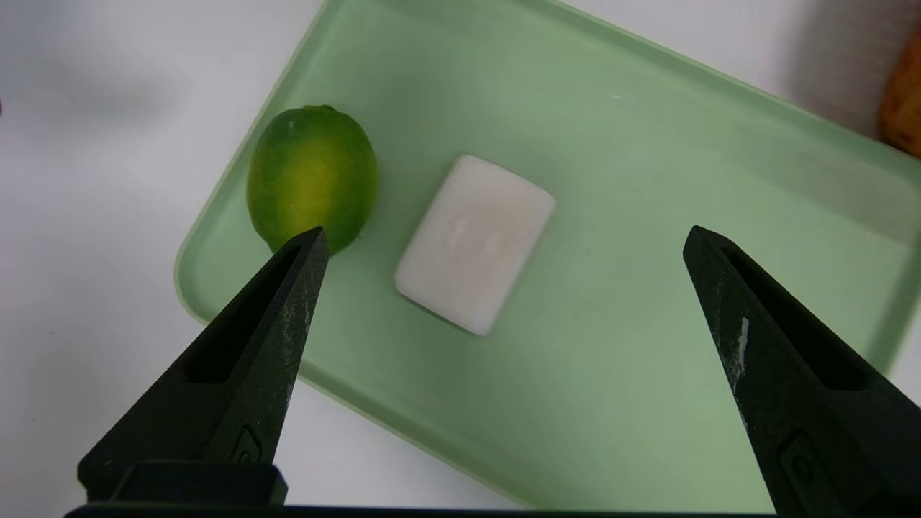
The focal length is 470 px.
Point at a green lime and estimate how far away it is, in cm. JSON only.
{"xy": [311, 184], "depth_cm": 22.6}
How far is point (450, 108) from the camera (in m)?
0.290
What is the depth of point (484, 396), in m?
0.265
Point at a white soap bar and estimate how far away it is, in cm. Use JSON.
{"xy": [462, 263], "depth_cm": 24.9}
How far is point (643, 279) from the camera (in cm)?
26.8
